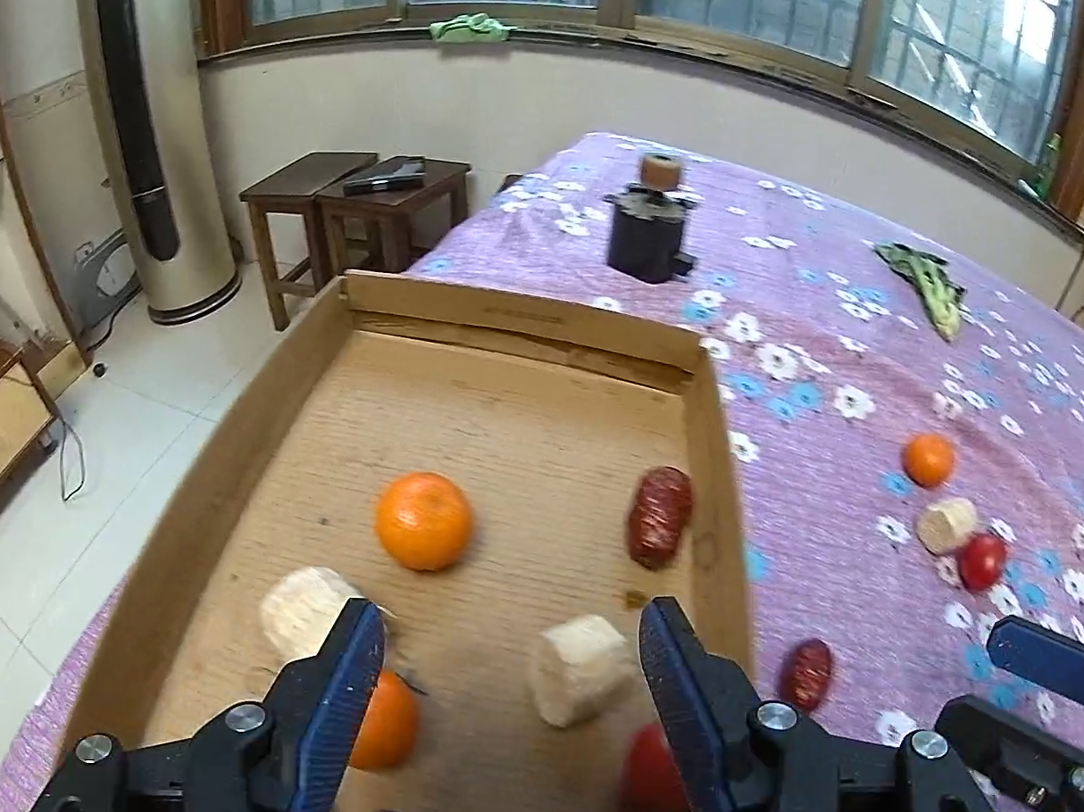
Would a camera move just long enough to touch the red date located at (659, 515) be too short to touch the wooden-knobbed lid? yes
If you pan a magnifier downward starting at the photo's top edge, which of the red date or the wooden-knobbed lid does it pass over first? the wooden-knobbed lid
